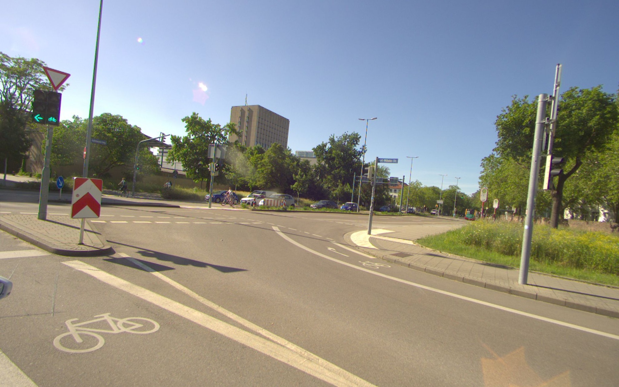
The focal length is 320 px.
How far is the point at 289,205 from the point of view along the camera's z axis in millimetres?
33364

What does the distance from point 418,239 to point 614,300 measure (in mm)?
7570

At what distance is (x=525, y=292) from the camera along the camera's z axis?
7.32 meters

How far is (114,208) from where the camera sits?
15.8 meters

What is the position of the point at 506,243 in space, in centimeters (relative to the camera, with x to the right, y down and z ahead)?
(708, 143, 1153)

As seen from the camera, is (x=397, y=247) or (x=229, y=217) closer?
(x=397, y=247)

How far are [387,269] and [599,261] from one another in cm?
728

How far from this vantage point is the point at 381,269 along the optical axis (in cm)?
849

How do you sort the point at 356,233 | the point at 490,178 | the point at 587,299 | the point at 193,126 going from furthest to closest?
1. the point at 490,178
2. the point at 193,126
3. the point at 356,233
4. the point at 587,299

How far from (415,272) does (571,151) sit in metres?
19.6

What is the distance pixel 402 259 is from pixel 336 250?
216 centimetres

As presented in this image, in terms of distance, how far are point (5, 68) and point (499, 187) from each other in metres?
81.5

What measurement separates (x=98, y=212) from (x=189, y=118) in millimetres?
44183

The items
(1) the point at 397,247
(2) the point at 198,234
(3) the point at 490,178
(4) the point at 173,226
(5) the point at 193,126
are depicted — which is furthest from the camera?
(3) the point at 490,178

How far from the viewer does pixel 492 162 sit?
6044 centimetres

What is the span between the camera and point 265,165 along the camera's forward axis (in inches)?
2620

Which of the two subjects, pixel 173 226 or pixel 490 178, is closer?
pixel 173 226

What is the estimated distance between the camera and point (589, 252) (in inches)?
406

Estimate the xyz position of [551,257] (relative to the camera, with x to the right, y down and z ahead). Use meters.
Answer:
(8.20, 1.80, 10.83)

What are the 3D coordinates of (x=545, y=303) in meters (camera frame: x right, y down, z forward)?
(5.13, 2.13, 6.97)

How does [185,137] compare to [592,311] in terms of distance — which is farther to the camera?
[185,137]

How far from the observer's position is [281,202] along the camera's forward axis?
91.8 ft

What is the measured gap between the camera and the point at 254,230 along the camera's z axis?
12288 mm
